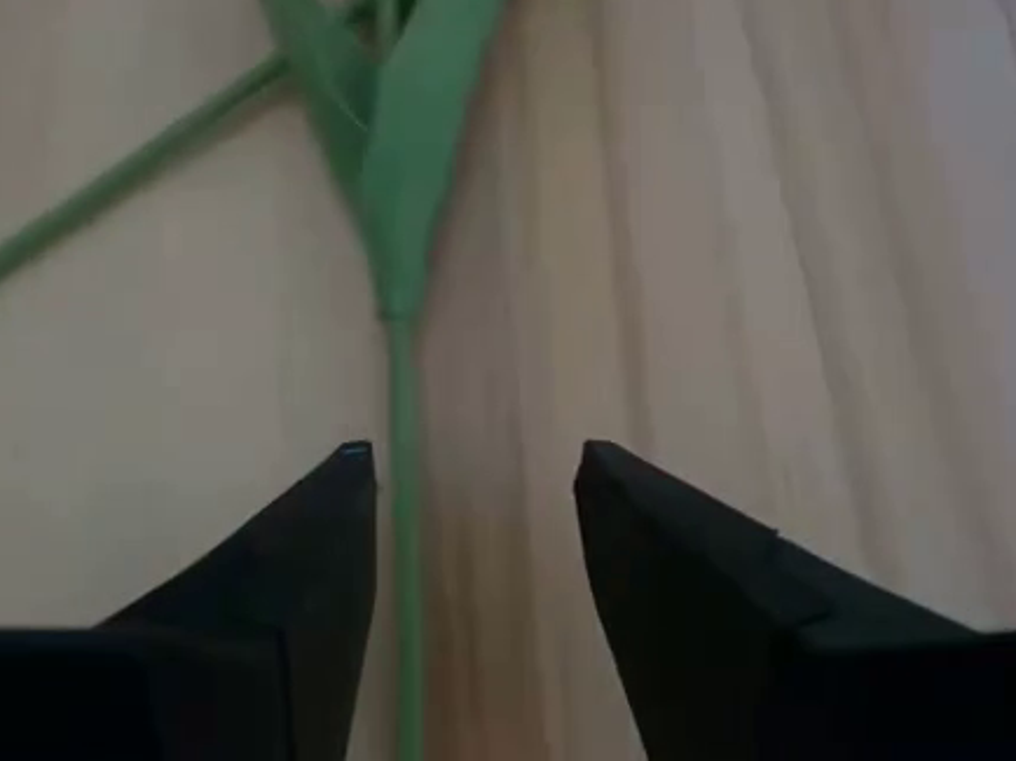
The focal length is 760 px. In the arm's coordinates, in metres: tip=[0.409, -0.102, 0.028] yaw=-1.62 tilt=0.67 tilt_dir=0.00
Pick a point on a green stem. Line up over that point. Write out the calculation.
Green stem: at (403, 457)
Spot straight below the gripper: (477, 495)
Gap right in the image ≈ -0.013 m
Gap up in the image ≈ 0.006 m
Image right, in the arm's axes = (cos(yaw), sin(yaw)) = (cos(-1.62), sin(-1.62)) = (-0.049, -0.999)
Image up, in the arm's axes = (-sin(yaw), cos(yaw)) = (0.999, -0.049)
Move = gap right * image right + gap up * image up = -0.013 * (-0.049, -0.999) + 0.006 * (0.999, -0.049) = (0.007, 0.013) m
New position = tip + move = (0.409, -0.102) + (0.007, 0.013) = (0.416, -0.089) m
Length of the move = sqrt(0.007^2 + 0.013^2) = 0.015 m
Already lined up (within 0.02 m)? 0.015 < 0.02, so yes
